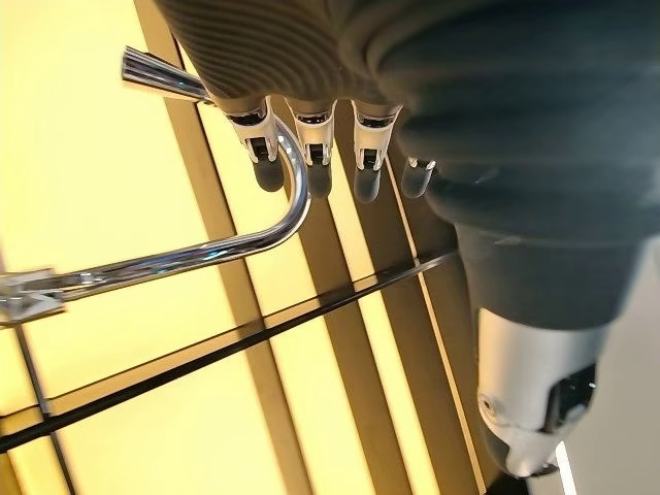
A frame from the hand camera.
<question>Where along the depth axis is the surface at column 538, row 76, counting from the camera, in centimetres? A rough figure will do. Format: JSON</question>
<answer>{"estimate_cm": 4}</answer>
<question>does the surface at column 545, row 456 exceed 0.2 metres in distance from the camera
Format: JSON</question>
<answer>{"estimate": false}</answer>
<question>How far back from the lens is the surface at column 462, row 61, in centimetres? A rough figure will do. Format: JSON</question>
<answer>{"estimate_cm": 5}</answer>
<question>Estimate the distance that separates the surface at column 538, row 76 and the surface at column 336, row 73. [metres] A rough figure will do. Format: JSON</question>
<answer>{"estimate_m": 0.04}</answer>
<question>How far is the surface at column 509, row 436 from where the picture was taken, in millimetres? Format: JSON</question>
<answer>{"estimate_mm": 84}</answer>
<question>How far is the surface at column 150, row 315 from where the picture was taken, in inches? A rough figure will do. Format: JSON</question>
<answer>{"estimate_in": 23}</answer>
